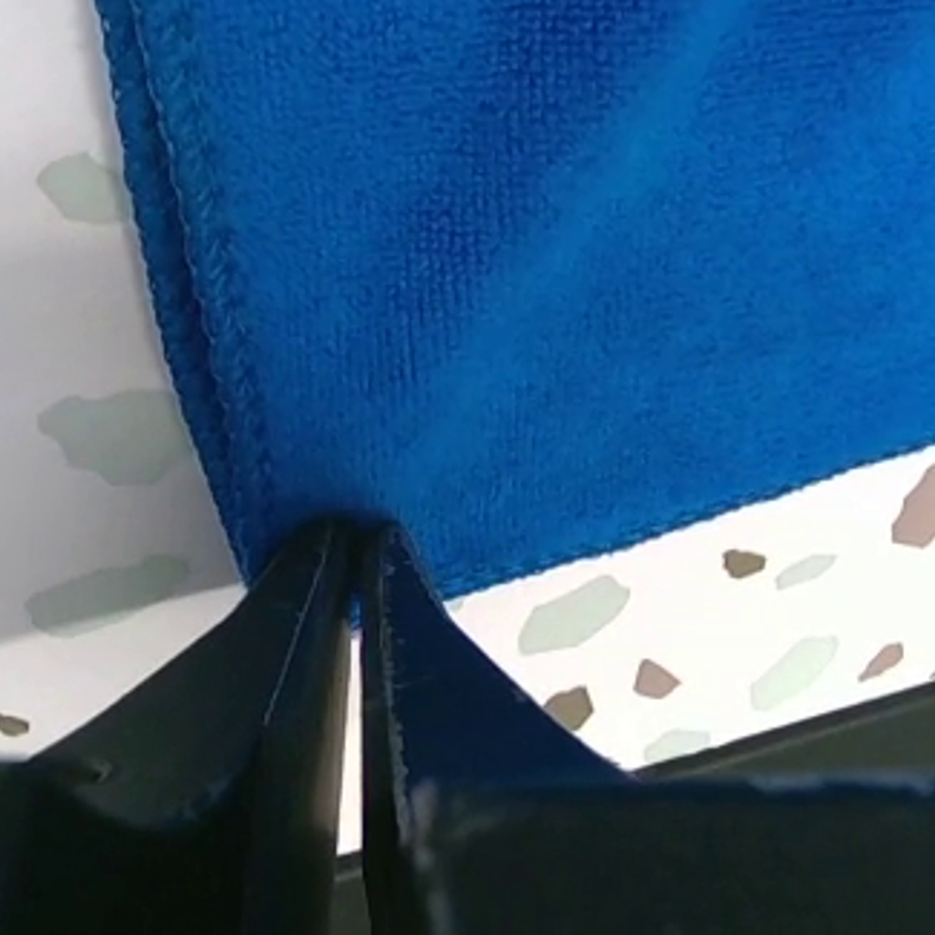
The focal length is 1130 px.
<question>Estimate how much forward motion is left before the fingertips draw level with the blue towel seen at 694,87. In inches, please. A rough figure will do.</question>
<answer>That'd be 1 in.</answer>
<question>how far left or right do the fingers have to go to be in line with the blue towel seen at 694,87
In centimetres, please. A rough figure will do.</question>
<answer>That's 4 cm to the right.</answer>
